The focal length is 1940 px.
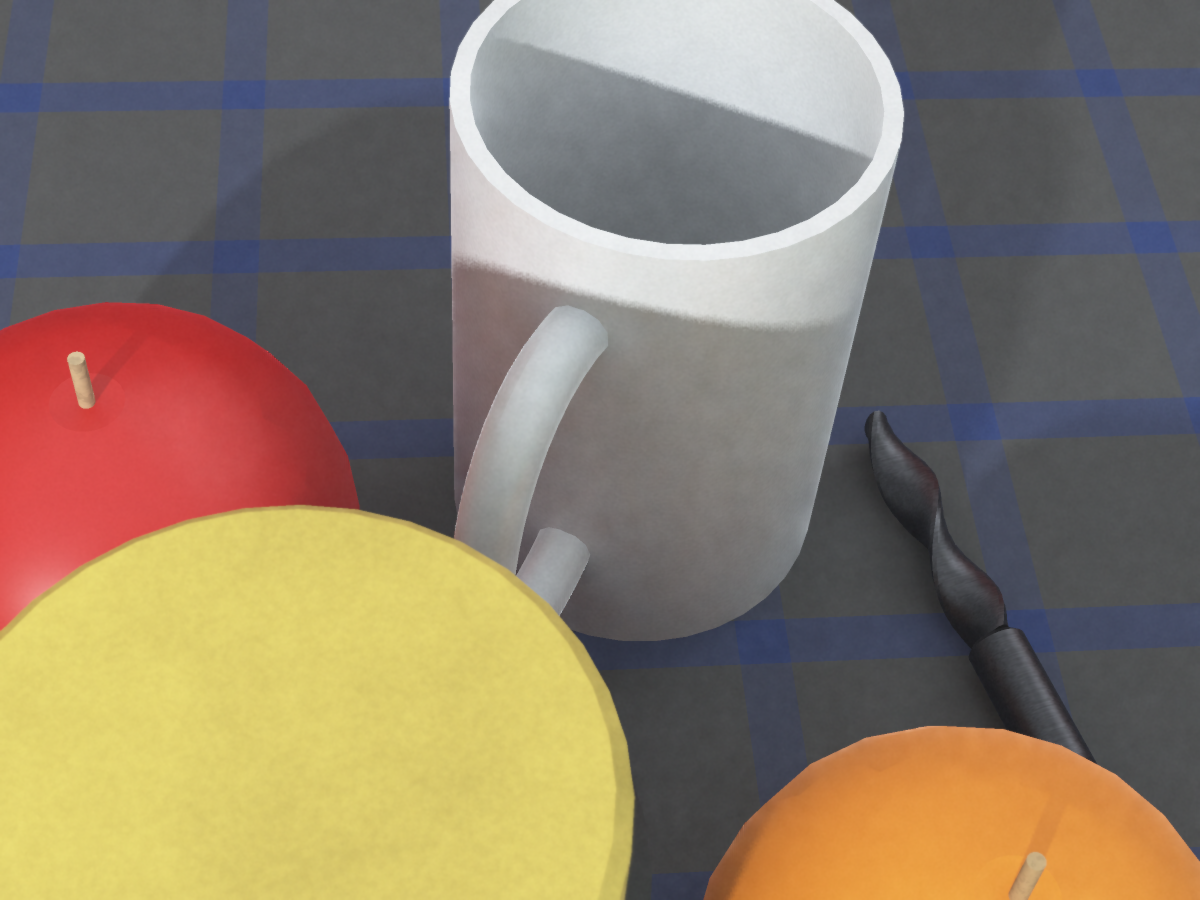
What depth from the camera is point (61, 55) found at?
440 mm

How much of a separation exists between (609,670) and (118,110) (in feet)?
0.58

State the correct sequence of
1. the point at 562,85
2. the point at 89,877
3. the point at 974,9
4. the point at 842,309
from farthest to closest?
the point at 974,9, the point at 562,85, the point at 842,309, the point at 89,877

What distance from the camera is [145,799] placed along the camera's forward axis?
19.4cm

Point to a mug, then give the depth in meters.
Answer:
(649, 326), 0.285 meters

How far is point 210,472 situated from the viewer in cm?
28.9

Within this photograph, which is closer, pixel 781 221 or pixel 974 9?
pixel 781 221

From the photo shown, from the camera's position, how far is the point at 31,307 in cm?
39.4

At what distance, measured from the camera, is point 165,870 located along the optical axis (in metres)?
0.19

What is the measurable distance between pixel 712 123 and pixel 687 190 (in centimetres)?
1.8

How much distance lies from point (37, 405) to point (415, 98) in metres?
0.17

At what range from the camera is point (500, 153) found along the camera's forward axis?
0.33 m

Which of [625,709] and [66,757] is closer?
[66,757]

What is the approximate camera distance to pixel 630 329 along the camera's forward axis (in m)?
0.29

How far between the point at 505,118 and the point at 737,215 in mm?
53

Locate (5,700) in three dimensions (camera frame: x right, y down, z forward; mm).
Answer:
(-61, 26, 200)

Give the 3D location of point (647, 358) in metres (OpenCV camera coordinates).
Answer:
(0.007, -0.014, 0.290)

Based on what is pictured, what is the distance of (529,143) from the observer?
33.3 cm
